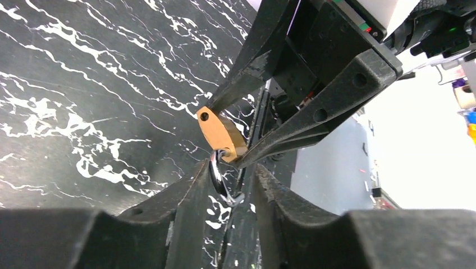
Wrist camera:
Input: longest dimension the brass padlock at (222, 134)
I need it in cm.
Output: 5
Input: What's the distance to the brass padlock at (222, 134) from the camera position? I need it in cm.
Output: 19
